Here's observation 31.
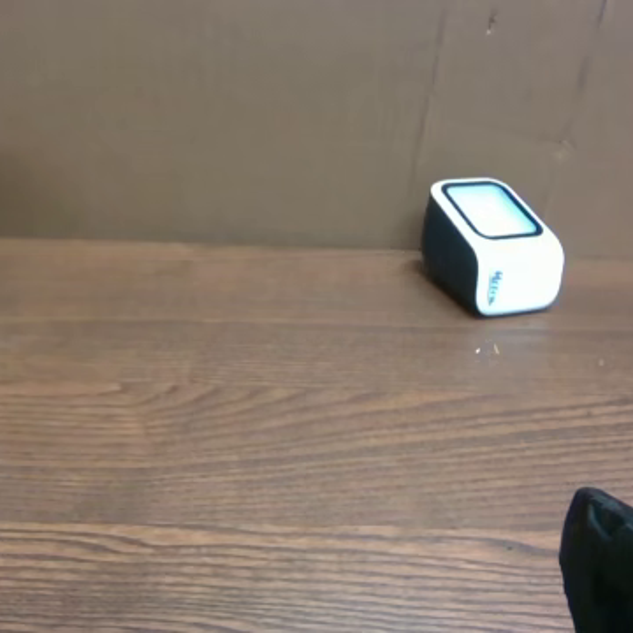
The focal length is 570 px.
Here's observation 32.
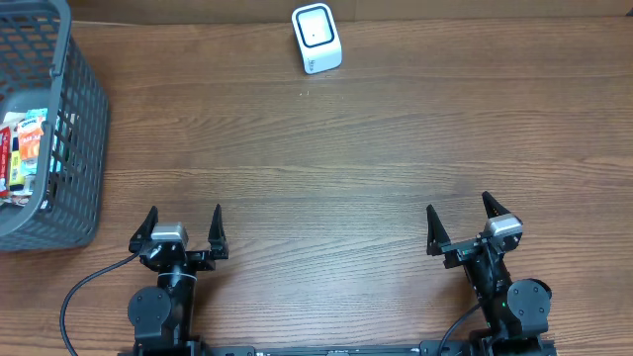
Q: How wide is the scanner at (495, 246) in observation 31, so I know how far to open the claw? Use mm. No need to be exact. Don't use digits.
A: One hundred twenty-one millimetres
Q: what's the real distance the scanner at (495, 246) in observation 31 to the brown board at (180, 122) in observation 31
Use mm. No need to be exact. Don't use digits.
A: Three hundred nineteen millimetres
